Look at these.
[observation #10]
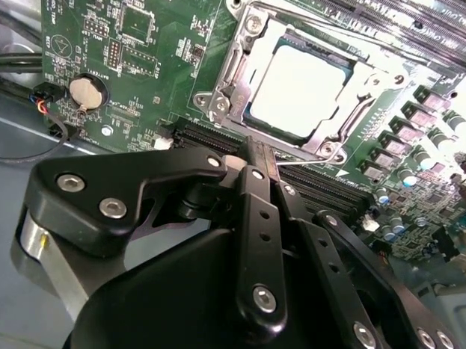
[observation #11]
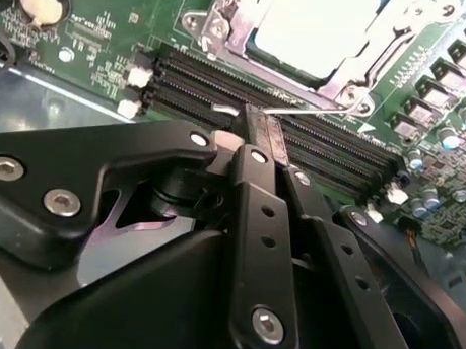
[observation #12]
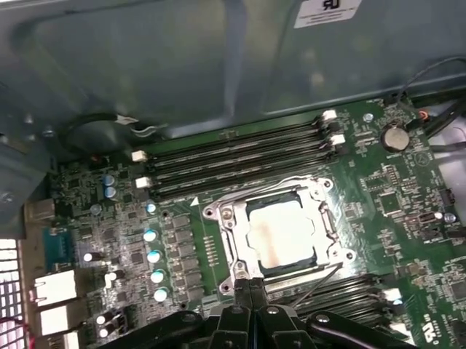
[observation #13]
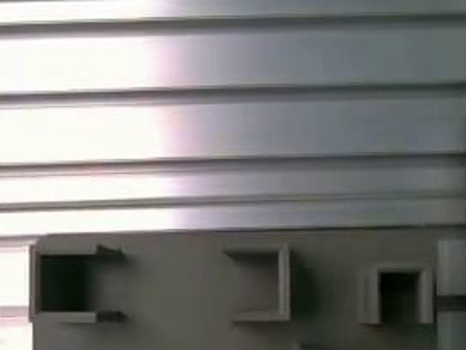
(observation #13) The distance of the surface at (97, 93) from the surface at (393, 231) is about one hundred eighty-two millimetres.
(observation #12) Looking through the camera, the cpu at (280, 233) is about two hundred nine millimetres away.
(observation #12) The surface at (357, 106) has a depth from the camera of two hundred forty-four millimetres.
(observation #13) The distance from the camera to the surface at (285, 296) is three hundred twenty-two millimetres.
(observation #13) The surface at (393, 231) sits three hundred sixty-three millimetres from the camera.
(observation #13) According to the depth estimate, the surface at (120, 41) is four hundred four millimetres from the camera.
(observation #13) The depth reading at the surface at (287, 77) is three hundred ninety millimetres.
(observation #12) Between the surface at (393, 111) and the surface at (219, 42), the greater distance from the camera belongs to the surface at (393, 111).
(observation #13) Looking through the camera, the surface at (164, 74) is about three hundred ninety-eight millimetres away.
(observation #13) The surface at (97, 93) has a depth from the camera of four hundred one millimetres.
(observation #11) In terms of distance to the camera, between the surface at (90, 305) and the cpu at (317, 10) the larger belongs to the cpu at (317, 10).
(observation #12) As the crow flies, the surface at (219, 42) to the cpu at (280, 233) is one hundred thirty-three millimetres.
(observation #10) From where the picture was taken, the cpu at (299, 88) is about one hundred fifty-nine millimetres away.
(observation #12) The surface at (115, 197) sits two hundred seventeen millimetres from the camera.
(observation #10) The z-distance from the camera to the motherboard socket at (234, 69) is one hundred fifty-nine millimetres.
